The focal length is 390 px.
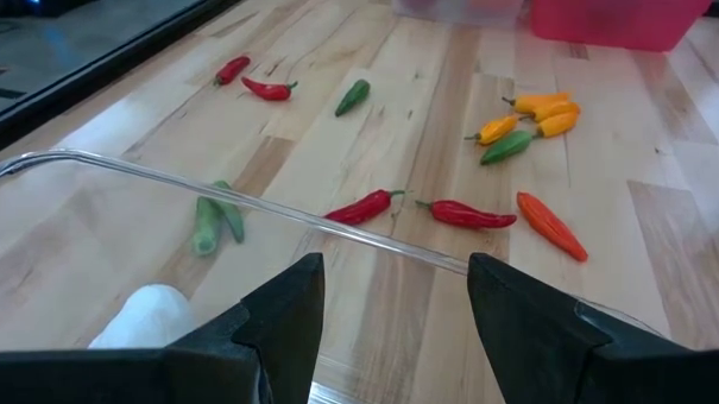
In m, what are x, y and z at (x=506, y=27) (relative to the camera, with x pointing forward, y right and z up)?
(0.518, 0.199, 0.235)

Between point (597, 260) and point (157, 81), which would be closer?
point (597, 260)

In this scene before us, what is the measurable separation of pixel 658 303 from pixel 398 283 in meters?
0.151

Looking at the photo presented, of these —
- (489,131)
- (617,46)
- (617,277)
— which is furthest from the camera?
(617,46)

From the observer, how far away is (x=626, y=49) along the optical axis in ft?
1.562

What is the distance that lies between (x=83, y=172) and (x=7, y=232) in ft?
0.210

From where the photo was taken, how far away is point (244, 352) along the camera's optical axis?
0.188 ft

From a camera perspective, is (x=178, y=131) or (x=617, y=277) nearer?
(x=617, y=277)

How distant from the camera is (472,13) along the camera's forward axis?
51.6 centimetres

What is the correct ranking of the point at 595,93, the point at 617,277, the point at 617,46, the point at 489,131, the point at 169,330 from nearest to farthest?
the point at 169,330 → the point at 617,277 → the point at 489,131 → the point at 595,93 → the point at 617,46

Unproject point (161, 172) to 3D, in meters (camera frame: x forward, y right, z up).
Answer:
(0.297, -0.153, 0.022)

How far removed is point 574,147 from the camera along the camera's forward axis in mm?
327

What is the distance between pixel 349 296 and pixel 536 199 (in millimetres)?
147

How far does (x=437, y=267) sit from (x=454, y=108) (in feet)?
0.624

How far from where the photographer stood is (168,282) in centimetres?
22.7

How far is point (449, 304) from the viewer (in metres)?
0.218

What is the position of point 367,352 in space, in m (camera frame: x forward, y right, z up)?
(0.198, 0.004, -0.078)

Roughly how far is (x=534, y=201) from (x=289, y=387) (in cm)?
23.5

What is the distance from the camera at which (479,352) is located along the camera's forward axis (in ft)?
0.651

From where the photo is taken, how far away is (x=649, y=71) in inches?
17.07

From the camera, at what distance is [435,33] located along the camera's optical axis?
502mm

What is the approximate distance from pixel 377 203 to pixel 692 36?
21.55 inches

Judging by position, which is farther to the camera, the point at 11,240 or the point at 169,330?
the point at 11,240
